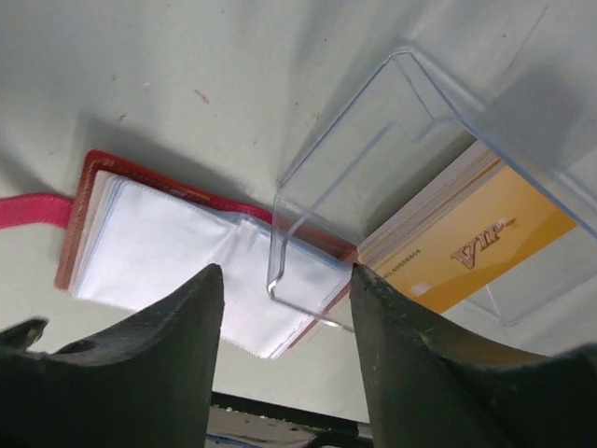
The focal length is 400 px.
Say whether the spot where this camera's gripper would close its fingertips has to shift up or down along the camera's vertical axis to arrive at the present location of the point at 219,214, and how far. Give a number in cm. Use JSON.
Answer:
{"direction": "up", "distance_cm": 2.3}

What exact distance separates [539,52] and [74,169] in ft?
0.69

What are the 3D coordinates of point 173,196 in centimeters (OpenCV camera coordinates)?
(-6.1, -1.3, 19.2)

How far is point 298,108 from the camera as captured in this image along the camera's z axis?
174 millimetres

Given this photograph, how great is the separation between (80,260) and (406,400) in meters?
0.19

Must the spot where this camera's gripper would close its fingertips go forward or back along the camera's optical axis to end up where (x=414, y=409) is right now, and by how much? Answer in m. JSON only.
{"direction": "back", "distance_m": 0.073}

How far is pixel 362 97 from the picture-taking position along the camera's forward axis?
0.560ft

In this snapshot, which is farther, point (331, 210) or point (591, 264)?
point (591, 264)

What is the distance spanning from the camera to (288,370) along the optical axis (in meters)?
0.31

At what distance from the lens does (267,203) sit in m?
0.21

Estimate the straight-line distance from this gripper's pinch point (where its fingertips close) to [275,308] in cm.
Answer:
9.5

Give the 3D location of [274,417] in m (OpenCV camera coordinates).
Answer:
(-0.022, 0.177, 0.364)

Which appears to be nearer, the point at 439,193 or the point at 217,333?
the point at 217,333

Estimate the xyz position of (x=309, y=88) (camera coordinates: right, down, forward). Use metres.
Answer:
(0.004, -0.057, 0.168)

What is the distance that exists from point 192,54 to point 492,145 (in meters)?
0.14

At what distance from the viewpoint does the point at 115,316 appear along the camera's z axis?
0.27 metres

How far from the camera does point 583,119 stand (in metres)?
0.18

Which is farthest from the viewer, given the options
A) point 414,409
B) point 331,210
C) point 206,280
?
point 331,210

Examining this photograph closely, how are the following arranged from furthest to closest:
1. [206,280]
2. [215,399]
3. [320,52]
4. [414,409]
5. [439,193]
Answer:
[215,399]
[439,193]
[320,52]
[206,280]
[414,409]

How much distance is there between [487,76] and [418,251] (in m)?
0.08

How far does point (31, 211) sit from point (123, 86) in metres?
0.09

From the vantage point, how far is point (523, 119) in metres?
0.18

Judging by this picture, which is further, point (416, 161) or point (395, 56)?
point (416, 161)

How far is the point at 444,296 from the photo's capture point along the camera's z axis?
0.21 m

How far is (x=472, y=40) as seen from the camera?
0.16 metres

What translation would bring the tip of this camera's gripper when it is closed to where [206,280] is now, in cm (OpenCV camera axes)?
(-2.4, 0.0, -2.7)

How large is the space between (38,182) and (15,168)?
1.2 centimetres
